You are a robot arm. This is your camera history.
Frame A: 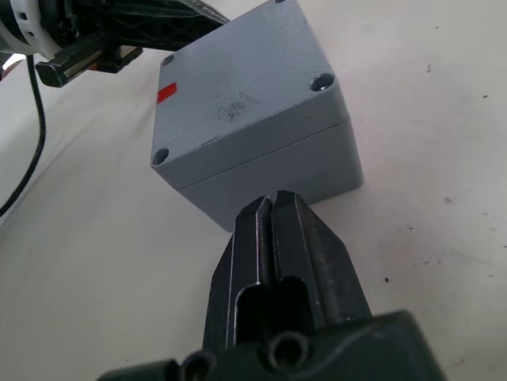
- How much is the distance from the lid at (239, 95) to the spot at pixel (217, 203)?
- roughly 41 mm
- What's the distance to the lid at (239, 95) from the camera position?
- roughly 104 mm
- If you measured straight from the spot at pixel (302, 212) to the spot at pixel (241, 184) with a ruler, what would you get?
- roughly 39 mm
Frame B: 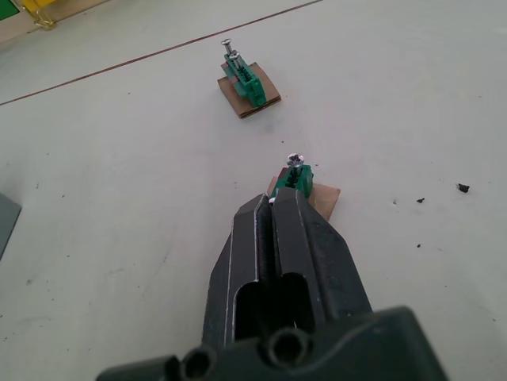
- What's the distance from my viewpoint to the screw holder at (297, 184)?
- roughly 106 mm
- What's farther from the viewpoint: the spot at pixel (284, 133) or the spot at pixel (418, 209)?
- the spot at pixel (284, 133)
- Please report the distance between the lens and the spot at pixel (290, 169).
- roughly 109 mm
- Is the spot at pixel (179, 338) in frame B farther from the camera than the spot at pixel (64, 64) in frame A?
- no
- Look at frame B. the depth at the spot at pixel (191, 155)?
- roughly 153 mm
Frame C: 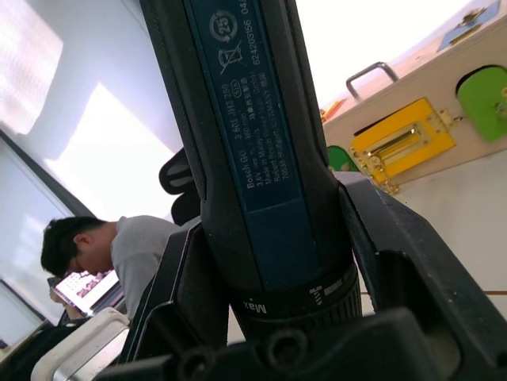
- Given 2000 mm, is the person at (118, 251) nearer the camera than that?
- yes
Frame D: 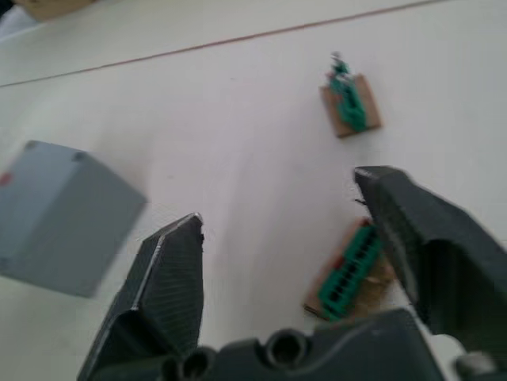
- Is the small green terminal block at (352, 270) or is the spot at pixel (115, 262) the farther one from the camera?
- the spot at pixel (115, 262)
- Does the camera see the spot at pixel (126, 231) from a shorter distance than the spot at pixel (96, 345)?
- no
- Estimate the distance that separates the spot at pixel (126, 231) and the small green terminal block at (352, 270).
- roughly 129 mm
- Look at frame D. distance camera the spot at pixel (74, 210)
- roughly 163 mm
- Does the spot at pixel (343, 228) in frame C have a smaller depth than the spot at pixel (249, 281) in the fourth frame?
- yes
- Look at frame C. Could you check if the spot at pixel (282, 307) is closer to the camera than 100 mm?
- yes
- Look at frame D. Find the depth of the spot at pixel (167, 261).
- roughly 77 mm
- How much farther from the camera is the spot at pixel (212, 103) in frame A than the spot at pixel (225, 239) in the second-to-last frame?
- 37 mm
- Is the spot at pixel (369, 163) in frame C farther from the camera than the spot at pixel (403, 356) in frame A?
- yes
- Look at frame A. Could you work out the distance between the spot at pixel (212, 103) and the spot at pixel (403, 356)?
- roughly 90 mm
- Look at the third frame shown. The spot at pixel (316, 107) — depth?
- roughly 67 mm
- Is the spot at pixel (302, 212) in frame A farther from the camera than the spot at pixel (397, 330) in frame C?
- yes
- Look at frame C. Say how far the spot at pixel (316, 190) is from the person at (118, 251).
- roughly 987 mm
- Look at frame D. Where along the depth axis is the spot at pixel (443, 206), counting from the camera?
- roughly 69 mm
